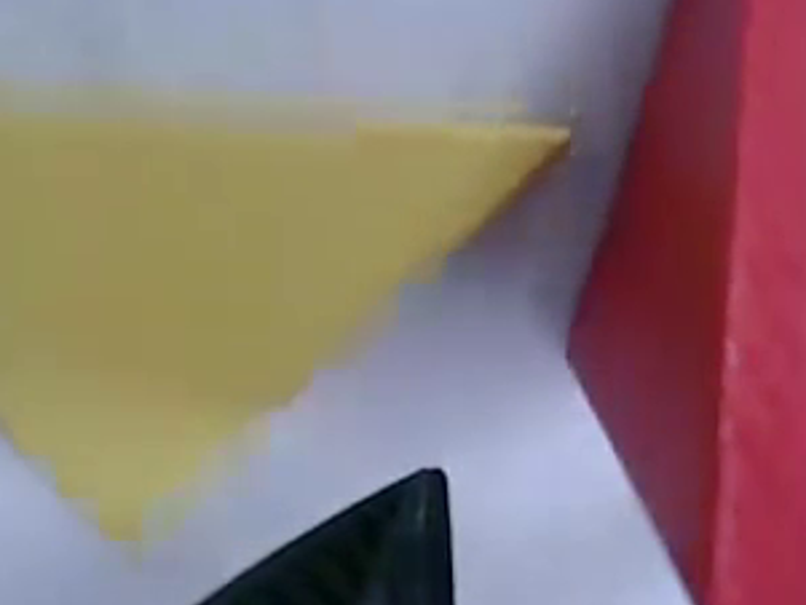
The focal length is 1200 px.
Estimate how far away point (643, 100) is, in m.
0.138
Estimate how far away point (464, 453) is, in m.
0.147
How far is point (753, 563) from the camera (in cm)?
8.7
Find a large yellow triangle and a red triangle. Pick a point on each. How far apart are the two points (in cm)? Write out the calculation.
Large yellow triangle: at (129, 271), depth: about 13.7 cm
Red triangle: at (743, 218), depth: about 9.9 cm
Offset in the image plane: about 6.3 cm
Depth offset = 13.7 - 9.9 = 3.8 cm
Straight-line distance = sqrt(offset in the image plane^2 + depth offset^2) = sqrt(6.3^2 + 3.8^2) = 7.4 cm
